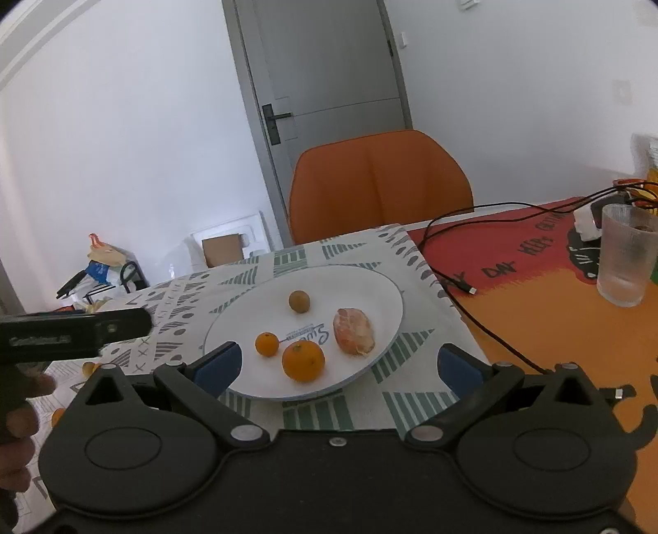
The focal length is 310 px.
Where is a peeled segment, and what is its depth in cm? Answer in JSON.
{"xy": [353, 329], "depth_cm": 29.7}
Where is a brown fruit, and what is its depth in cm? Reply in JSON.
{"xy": [300, 301], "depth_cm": 36.2}
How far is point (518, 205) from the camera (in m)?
0.56
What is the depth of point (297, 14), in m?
1.25
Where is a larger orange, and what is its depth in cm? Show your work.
Position in the image: (302, 360)
Edges: (282, 361), (324, 361)
Size in the image = 324 - 282 = 42 px
Actual size ≈ 3.8 cm
Depth = focal length × actual size / size in the image = 310 × 3.8 / 42 = 28.0 cm
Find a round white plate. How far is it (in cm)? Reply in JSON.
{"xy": [332, 288], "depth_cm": 37.3}
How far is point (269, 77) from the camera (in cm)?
140.5
